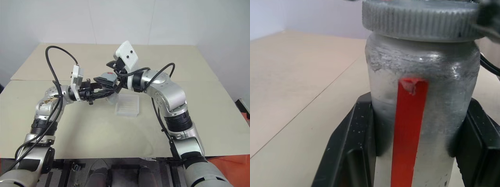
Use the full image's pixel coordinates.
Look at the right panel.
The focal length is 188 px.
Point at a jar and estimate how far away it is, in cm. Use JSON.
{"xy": [432, 94], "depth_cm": 5.9}
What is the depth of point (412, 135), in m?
0.066
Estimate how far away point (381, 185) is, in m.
0.088
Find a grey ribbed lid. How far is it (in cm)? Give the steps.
Location: (418, 19)
Edges: (362, 15), (470, 23)
Size in pixels = √((470 − 362)² + (23 − 15)²) = 108 px
Physical size ≈ 3.3 cm
Distance from the camera = focal length × physical size ÷ size in pixels = 188 × 3.3 ÷ 108 = 5.7 cm
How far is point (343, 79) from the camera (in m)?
0.386
